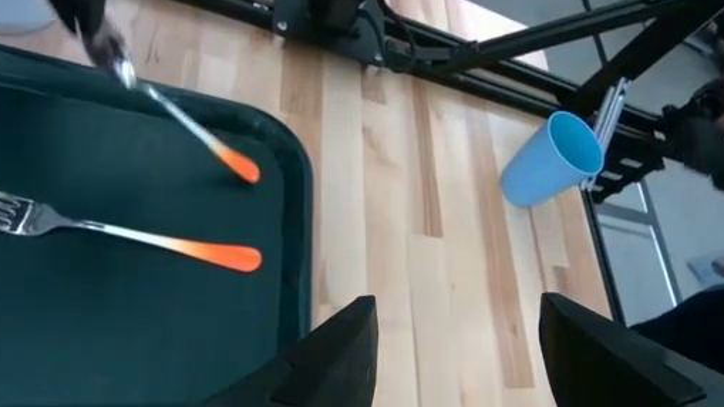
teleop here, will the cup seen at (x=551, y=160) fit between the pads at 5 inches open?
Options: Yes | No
Yes

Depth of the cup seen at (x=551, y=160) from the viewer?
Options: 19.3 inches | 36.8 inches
19.3 inches

